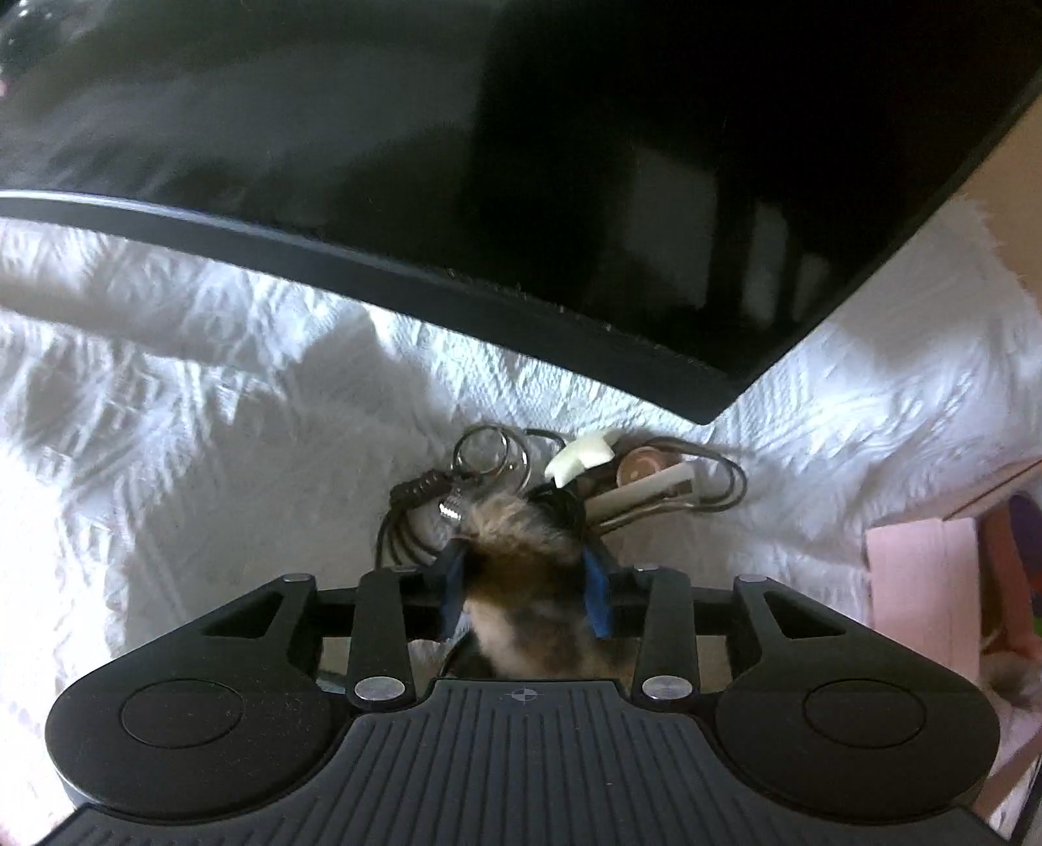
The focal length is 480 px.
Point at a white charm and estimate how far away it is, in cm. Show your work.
Pixel: (580, 459)
Endpoints: (544, 475), (607, 441)
Apparent size = sqrt((607 - 544)^2 + (475 - 441)^2) = 72 px
Real size ≈ 2.4 cm
Distance from the camera = focal length * real size / apparent size = 480 * 2.4 / 72 = 16.0 cm
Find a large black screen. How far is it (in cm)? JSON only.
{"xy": [521, 163], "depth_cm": 6.1}
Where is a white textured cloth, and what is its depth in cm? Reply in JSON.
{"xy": [228, 404], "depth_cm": 12.9}
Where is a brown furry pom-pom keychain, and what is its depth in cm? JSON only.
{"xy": [528, 586], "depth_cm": 12.8}
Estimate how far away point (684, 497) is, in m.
0.178
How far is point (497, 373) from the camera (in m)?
0.163
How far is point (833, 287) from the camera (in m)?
0.064
